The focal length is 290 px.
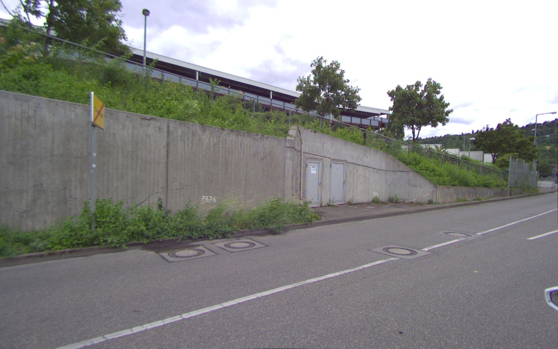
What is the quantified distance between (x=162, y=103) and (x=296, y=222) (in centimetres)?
564

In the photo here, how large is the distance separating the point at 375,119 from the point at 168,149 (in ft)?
191

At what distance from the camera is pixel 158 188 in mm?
7671

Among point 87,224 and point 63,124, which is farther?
point 63,124

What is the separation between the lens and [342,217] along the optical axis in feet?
32.9

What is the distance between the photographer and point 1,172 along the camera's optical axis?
231 inches

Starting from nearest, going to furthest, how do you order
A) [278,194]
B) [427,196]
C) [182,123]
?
[182,123]
[278,194]
[427,196]

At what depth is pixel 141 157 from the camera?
24.3ft

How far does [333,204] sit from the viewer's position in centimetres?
1317

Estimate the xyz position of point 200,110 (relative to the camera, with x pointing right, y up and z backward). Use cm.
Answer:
(-291, 229, -1034)

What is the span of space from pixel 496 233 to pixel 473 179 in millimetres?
14649

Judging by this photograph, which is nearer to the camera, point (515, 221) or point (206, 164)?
point (206, 164)

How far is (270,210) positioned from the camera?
30.7 feet

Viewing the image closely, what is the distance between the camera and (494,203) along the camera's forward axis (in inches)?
660

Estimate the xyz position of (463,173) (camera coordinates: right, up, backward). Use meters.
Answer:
(12.50, 0.18, -19.61)

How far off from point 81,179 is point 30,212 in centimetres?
113

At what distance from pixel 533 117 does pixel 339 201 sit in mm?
50130

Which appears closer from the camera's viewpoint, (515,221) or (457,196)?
(515,221)

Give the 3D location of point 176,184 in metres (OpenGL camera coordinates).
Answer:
(-2.90, -0.22, -7.93)

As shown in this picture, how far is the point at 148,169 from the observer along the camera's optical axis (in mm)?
7508

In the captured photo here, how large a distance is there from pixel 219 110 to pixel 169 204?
13.0ft

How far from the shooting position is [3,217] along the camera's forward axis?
589cm

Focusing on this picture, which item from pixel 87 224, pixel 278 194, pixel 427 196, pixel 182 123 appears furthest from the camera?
pixel 427 196
